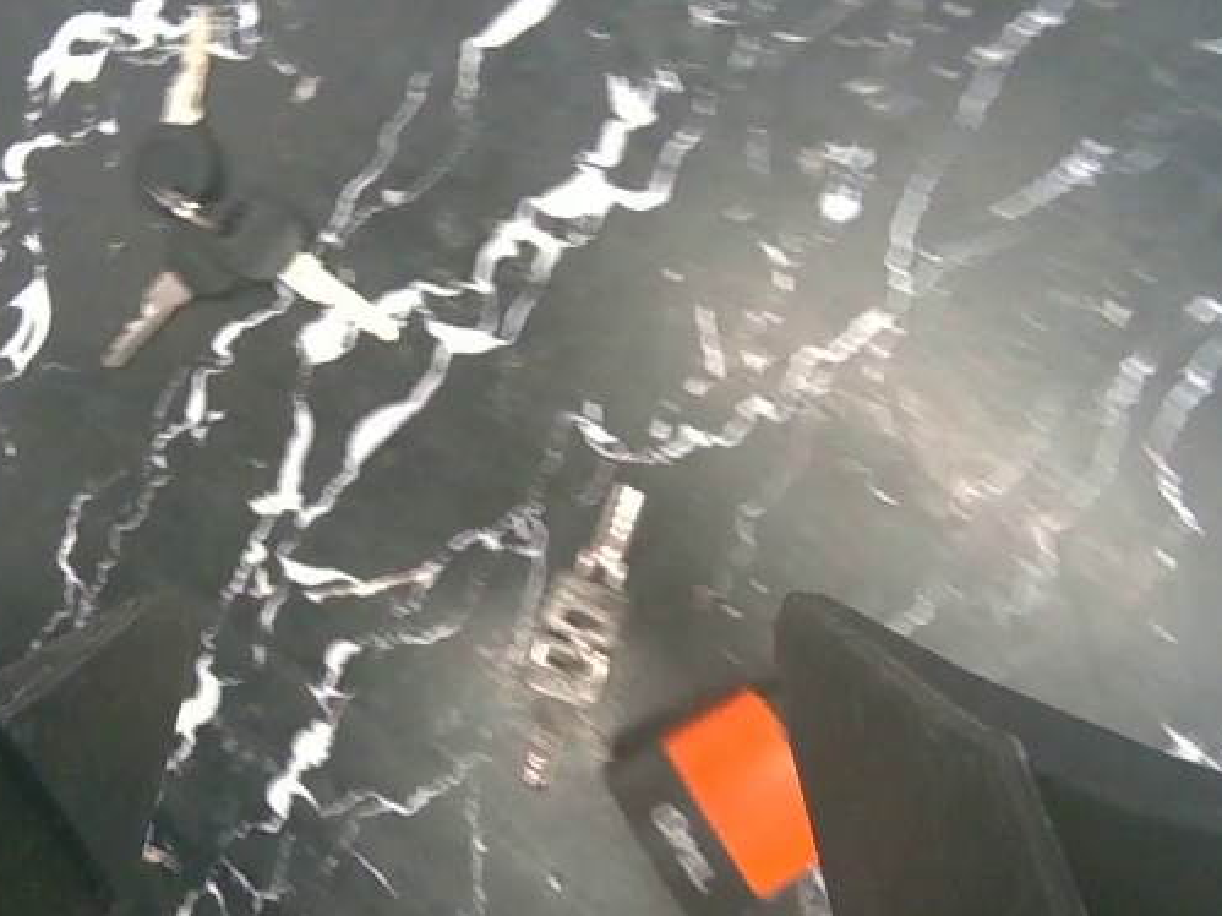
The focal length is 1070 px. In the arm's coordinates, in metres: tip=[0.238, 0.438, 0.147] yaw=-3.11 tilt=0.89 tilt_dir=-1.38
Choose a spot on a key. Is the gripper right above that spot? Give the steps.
Key: at (177, 172)
Where the gripper would land: (574, 553)
Offset right in the image ~ -0.106 m
Offset up in the image ~ 0.101 m
Image right, in the arm's axes = (cos(yaw), sin(yaw)) = (cos(-3.11), sin(-3.11)) = (-1.000, -0.032)
Image up, in the arm's axes = (-sin(yaw), cos(yaw)) = (0.032, -1.000)
Move = offset right * image right + offset up * image up = -0.106 * (-1.000, -0.032) + 0.101 * (0.032, -1.000) = (0.109, -0.098) m
Goal = tip + move = (0.238, 0.438) + (0.109, -0.098) = (0.347, 0.340) m
Distance to move = sqrt(0.109**2 + (-0.098)**2) = 0.147 m
Lined up (within 0.02 m)? 0.147 >= 0.02, so no
